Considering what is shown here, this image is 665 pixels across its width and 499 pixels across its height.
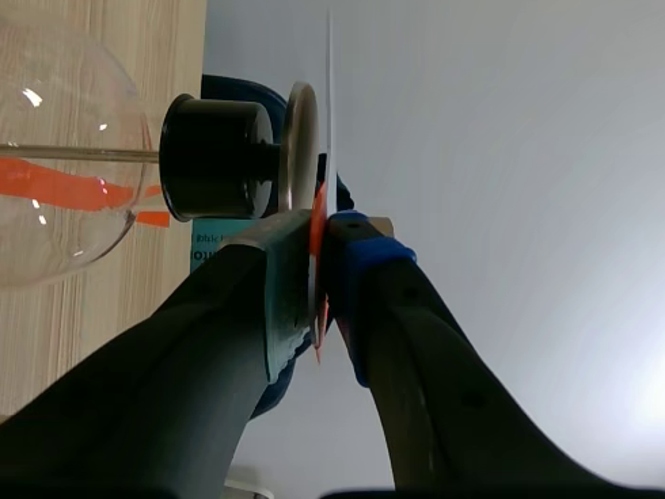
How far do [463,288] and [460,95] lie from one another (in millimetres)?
518

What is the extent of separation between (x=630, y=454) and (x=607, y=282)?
901 millimetres

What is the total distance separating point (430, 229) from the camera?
117.2 centimetres

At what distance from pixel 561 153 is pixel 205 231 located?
2.409 ft

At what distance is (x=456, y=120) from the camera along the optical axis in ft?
3.21

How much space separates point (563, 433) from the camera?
5.630 feet

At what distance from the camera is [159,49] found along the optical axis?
42.2 centimetres

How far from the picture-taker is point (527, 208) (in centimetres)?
110.3

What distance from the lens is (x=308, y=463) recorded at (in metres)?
2.00

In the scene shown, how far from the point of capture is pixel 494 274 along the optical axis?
1.25 m

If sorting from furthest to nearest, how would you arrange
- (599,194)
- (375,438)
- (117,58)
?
(375,438)
(599,194)
(117,58)

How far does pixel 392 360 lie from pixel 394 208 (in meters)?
1.07

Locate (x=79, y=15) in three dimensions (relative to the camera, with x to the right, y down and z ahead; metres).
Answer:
(-0.147, -0.136, 0.310)

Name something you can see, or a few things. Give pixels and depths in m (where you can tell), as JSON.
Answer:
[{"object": "black stopper", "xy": [212, 159], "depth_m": 0.151}, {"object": "metal cap", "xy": [297, 138], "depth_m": 0.148}, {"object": "disc", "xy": [330, 113]}]

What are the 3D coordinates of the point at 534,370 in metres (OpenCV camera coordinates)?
(0.576, 0.347, 1.497)

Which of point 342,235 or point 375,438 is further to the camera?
point 375,438

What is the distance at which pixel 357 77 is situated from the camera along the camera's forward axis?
3.091 feet

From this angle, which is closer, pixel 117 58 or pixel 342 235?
pixel 342 235
